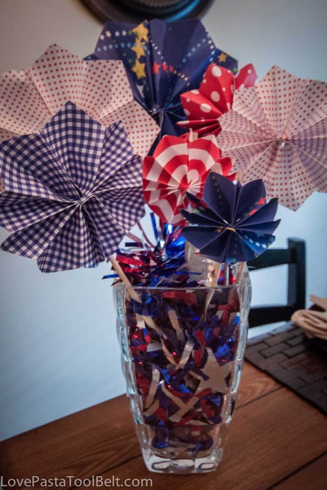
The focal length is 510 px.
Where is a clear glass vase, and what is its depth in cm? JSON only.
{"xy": [183, 368], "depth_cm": 60.0}
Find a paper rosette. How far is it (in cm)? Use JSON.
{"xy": [162, 63], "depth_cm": 62.0}
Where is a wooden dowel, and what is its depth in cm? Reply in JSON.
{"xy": [213, 285], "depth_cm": 60.6}
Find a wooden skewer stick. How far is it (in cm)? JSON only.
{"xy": [134, 294], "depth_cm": 58.6}
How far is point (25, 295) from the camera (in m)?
0.930
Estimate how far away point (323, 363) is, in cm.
91.7
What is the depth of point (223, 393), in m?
0.622
